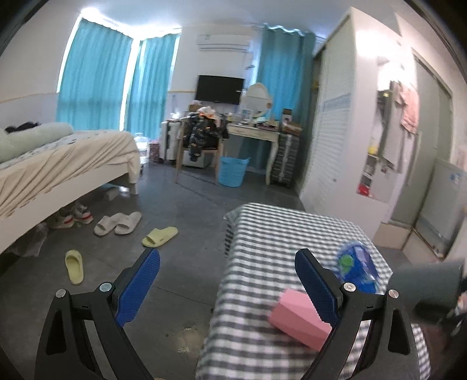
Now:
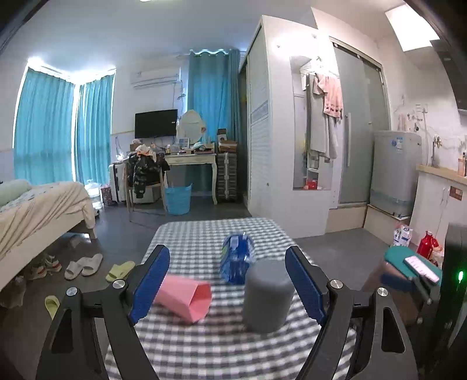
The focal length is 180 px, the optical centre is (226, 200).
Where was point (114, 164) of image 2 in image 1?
[168, 122]
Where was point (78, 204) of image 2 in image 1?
[124, 156]
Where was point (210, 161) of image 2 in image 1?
[271, 139]
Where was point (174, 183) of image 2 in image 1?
[228, 153]
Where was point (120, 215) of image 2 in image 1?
[165, 174]
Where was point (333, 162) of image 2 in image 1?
[397, 176]
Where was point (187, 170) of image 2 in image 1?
[243, 142]
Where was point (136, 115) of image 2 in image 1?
[199, 76]
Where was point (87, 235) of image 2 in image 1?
[126, 189]
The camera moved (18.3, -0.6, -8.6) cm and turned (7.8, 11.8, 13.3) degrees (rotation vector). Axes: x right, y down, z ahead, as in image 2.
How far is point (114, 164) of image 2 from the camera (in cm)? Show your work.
Match in image 1: (168, 122)
Lens distortion: too large to triangulate
Depth ~ 234.7 cm
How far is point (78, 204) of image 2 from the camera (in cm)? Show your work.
Match in image 1: (124, 156)
Lens distortion: too large to triangulate
Depth ~ 116.7 cm
